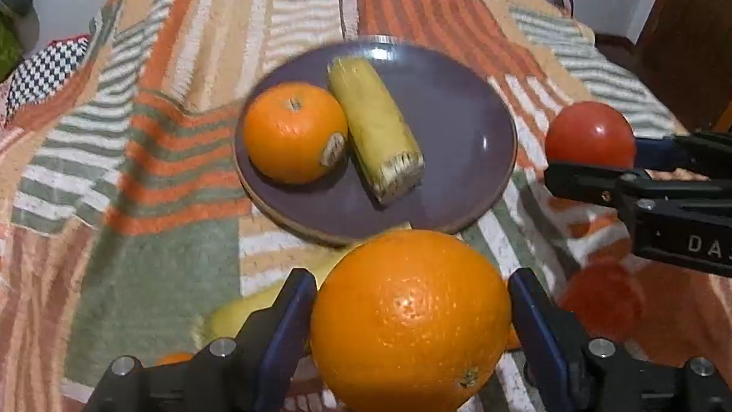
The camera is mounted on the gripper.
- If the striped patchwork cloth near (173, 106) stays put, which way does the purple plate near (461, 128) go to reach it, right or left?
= left
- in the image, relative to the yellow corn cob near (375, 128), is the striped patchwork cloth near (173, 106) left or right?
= left
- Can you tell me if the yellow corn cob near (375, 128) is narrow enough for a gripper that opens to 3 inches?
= Yep
